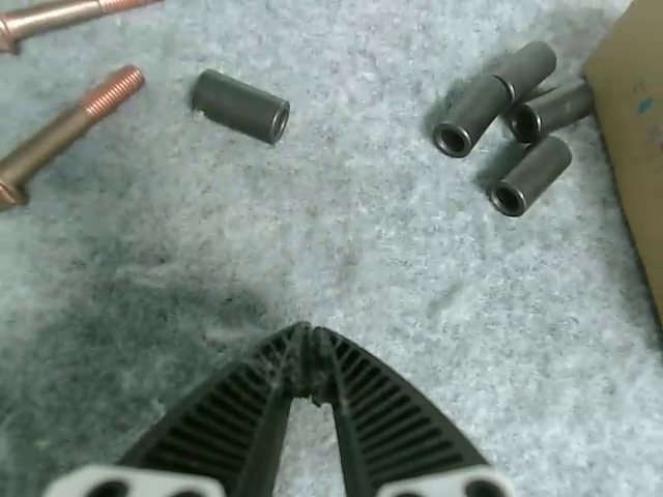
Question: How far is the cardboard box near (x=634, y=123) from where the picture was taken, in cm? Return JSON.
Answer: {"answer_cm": 19.3}

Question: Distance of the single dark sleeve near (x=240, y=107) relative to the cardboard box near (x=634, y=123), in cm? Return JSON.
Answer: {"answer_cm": 15.9}

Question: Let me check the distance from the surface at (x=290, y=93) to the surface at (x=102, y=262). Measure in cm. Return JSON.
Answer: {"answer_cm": 10.0}

